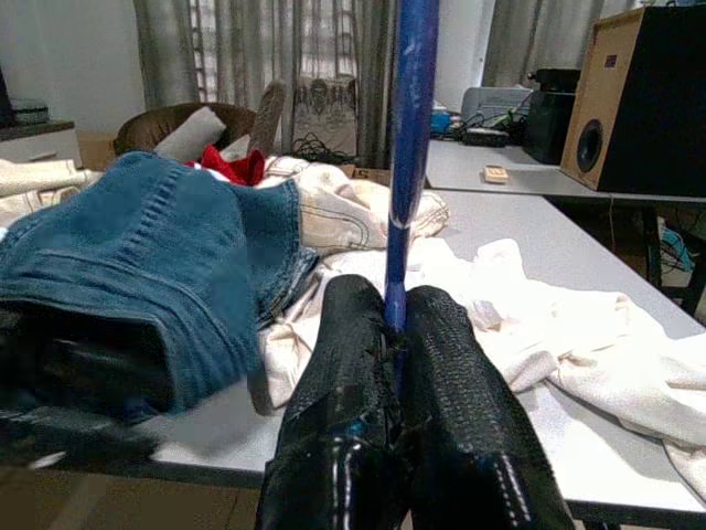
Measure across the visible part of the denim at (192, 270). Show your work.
True size ≈ 17.2 cm
Endpoints: (75, 196), (269, 319)
Size in pixels = sqrt((269 - 75)^2 + (319 - 196)^2) = 230 px
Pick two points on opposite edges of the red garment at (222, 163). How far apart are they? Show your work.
True size ≈ 7.5 cm
Endpoints: (200, 161), (263, 169)
Size in pixels = sqrt((263 - 200)^2 + (169 - 161)^2) = 64 px
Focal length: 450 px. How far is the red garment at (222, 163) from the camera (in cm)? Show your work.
Depth = focal length * true size / size in pixels = 450 * 7.5 / 64 = 52.7 cm
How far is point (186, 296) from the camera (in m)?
0.229
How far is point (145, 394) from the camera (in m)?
0.226
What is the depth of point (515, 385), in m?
0.325
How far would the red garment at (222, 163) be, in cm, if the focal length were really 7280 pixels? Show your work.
Depth = focal length * true size / size in pixels = 7280 * 7.5 / 64 = 853.1 cm
